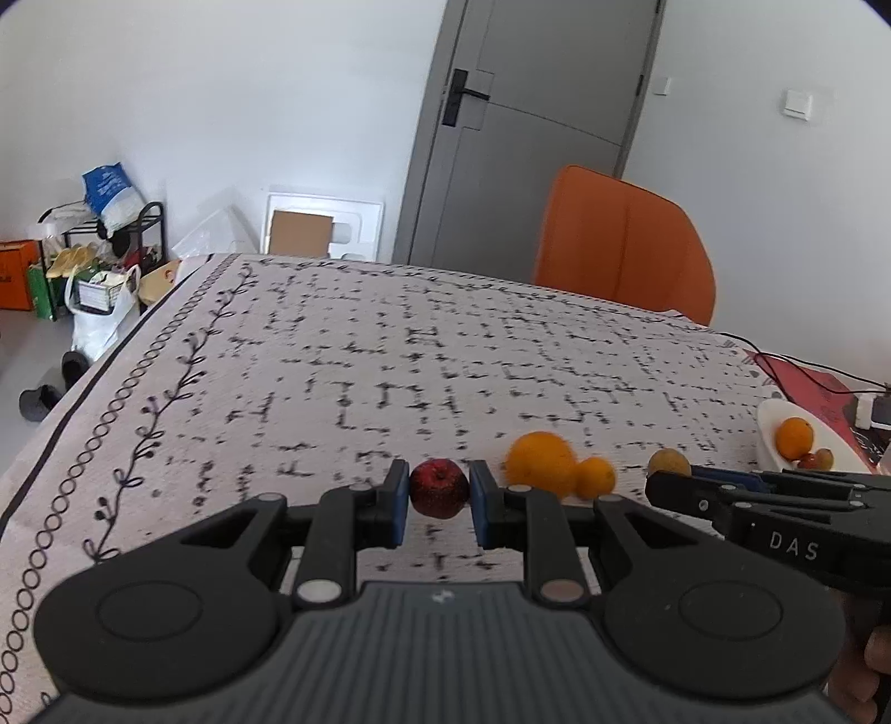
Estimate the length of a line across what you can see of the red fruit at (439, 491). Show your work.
Real size ≈ 2.0 cm
Edges: (439, 459), (439, 518)
Apparent size = 518 − 459 = 59 px
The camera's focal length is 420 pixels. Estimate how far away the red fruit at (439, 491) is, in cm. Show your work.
Distance = focal length × real size ÷ apparent size = 420 × 2.0 ÷ 59 = 14.2 cm
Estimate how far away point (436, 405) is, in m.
0.252
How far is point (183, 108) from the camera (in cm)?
113.8
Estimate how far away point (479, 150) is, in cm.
143.0
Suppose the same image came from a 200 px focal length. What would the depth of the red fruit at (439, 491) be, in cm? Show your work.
Distance = focal length × real size ÷ apparent size = 200 × 2.0 ÷ 59 = 6.8 cm
